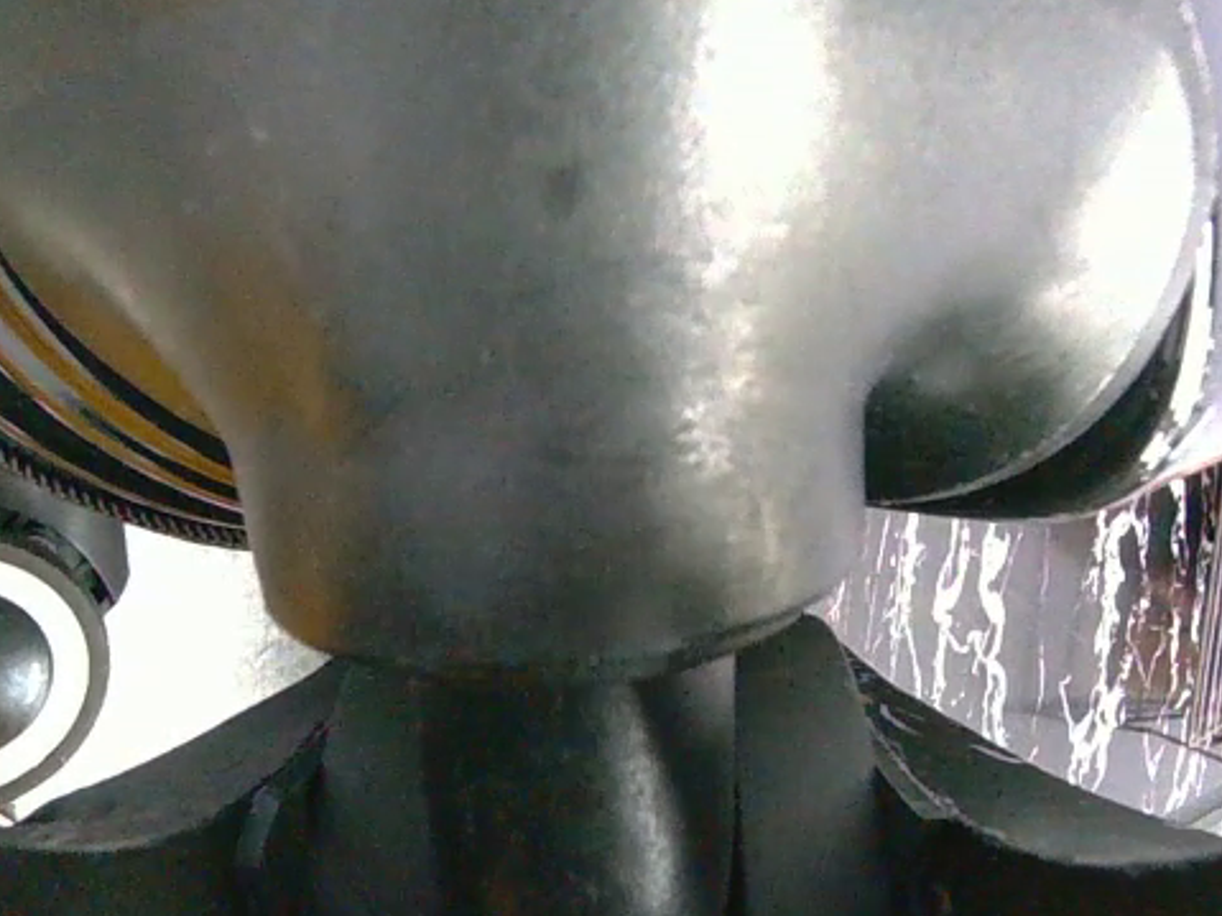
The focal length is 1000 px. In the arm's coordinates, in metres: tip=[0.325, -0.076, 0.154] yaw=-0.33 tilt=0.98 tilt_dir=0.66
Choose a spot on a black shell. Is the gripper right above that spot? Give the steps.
Black shell: at (559, 253)
Where the gripper would land: (251, 519)
Gap right in the image ≈ -0.058 m, ignoring height (the point only appears right of the landing spot because of the viewpoint)
Gap up in the image ≈ 0.042 m
Image right, in the arm's axes = (cos(yaw), sin(yaw)) = (cos(-0.33), sin(-0.33)) = (0.946, -0.324)
Image up, in the arm's axes = (-sin(yaw), cos(yaw)) = (0.324, 0.946)
Move = gap right × image right + gap up × image up = -0.058 × (0.946, -0.324) + 0.042 × (0.324, 0.946) = (-0.041, 0.059) m
Goal = tip + move = (0.325, -0.076) + (-0.041, 0.059) = (0.284, -0.017) m
Distance to move = √((-0.041)² + 0.059²) = 0.072 m
Lined up (within 0.02 m)? 0.072 ≥ 0.02, so no
